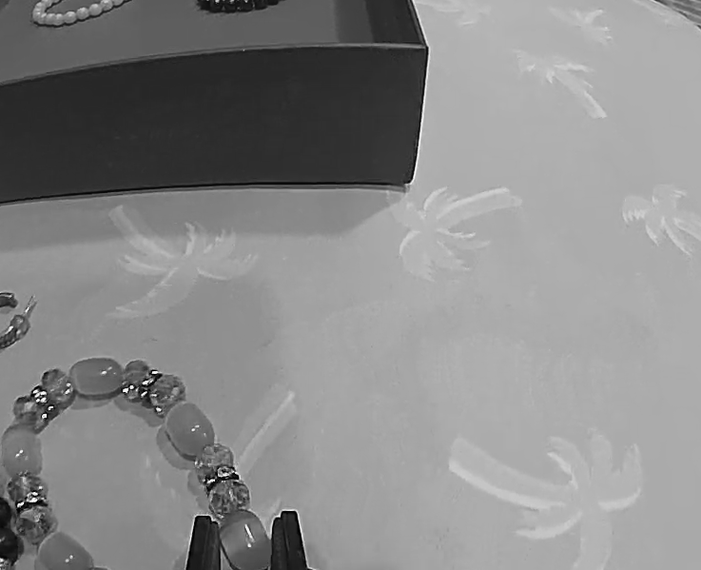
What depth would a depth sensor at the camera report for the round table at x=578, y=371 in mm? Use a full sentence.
The range from the camera to the round table at x=578, y=371 is 152 mm.
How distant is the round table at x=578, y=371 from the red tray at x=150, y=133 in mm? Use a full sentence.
The vector from the red tray at x=150, y=133 to the round table at x=578, y=371 has a length of 140 mm.
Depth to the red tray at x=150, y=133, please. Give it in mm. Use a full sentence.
The scene depth at the red tray at x=150, y=133 is 168 mm.
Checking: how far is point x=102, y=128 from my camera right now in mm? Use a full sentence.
The distance between the lens and point x=102, y=128 is 164 mm.
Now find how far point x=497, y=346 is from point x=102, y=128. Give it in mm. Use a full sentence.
distance from point x=102, y=128 to point x=497, y=346 is roughly 131 mm
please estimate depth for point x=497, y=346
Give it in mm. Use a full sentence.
The estimated depth of point x=497, y=346 from the camera is 155 mm.
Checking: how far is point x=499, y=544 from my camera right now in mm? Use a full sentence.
The photo places point x=499, y=544 at a depth of 122 mm.
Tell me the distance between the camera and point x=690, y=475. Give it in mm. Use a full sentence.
The depth of point x=690, y=475 is 133 mm.
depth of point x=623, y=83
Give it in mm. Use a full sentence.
From the lens, point x=623, y=83 is about 255 mm away.
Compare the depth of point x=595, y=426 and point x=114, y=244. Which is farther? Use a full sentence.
Measured from the camera, the farther of point x=595, y=426 and point x=114, y=244 is point x=114, y=244.
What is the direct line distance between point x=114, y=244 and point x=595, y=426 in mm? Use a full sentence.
The vector from point x=114, y=244 to point x=595, y=426 has a length of 149 mm.
